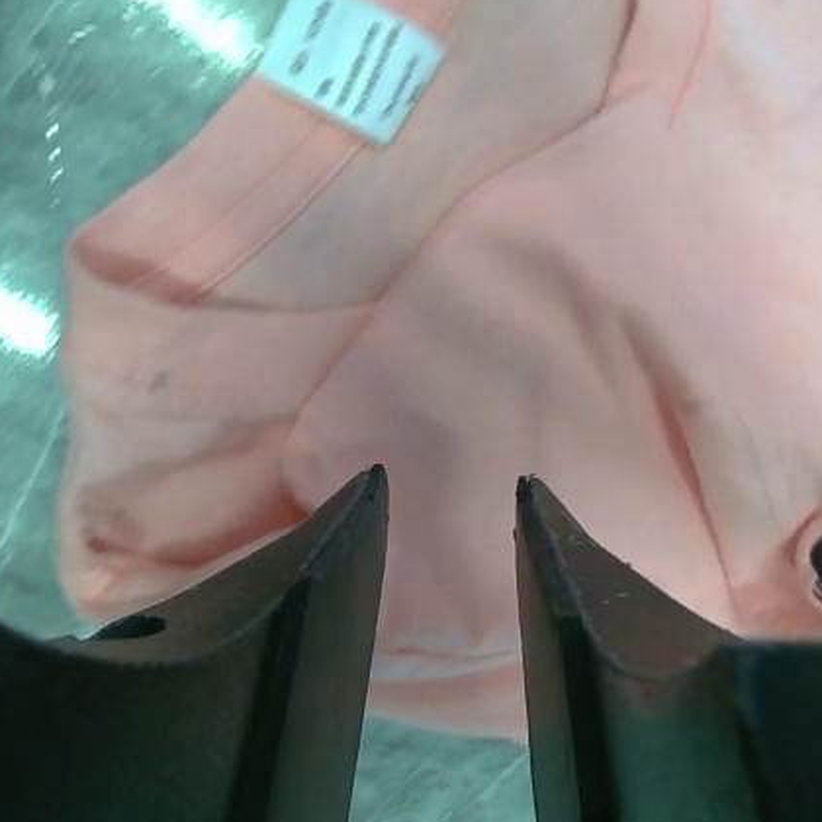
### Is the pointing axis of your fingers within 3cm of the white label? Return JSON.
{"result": false}

